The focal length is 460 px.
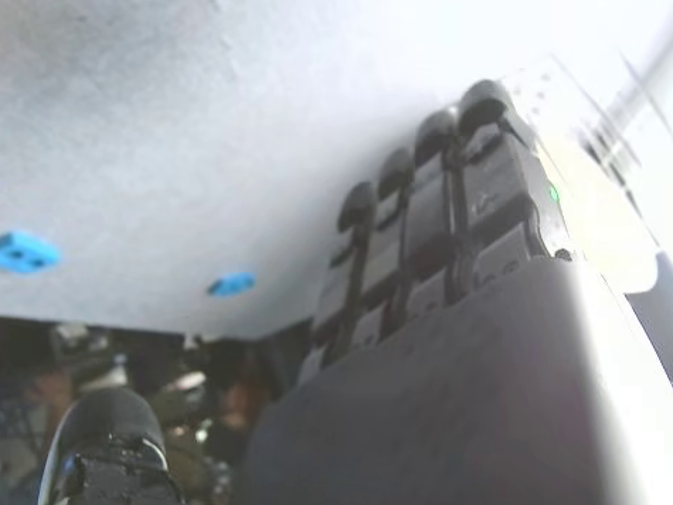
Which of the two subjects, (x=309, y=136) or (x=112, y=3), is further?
(x=309, y=136)

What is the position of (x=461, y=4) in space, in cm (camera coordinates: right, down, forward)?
(6.7, -13.2, 25.2)

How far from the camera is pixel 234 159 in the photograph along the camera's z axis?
0.301 metres

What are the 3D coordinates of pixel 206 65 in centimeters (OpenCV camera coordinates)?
(-6.0, -8.6, 22.2)

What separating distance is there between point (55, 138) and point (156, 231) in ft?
0.418

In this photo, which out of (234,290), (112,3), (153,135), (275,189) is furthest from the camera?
(234,290)

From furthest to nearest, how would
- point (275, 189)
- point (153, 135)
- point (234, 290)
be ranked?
1. point (234, 290)
2. point (275, 189)
3. point (153, 135)

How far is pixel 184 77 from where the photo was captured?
223mm

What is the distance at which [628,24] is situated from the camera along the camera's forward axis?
13.28 inches

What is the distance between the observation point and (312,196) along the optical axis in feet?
1.298

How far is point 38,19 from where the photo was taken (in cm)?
17.1

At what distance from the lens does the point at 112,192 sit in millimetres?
284

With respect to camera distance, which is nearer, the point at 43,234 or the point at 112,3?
the point at 112,3

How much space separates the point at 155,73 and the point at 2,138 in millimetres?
74

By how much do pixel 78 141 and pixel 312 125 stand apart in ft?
0.430

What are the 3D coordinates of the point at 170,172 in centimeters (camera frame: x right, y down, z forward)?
(-10.0, -4.8, 28.8)

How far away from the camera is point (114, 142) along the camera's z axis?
245mm

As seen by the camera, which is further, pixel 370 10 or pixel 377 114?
pixel 377 114

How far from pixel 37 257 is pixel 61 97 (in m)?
0.139

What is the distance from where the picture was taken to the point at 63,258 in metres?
0.331

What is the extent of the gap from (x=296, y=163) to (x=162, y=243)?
124 mm

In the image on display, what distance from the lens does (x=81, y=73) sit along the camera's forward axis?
19.9 centimetres

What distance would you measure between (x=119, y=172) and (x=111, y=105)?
5.6 cm
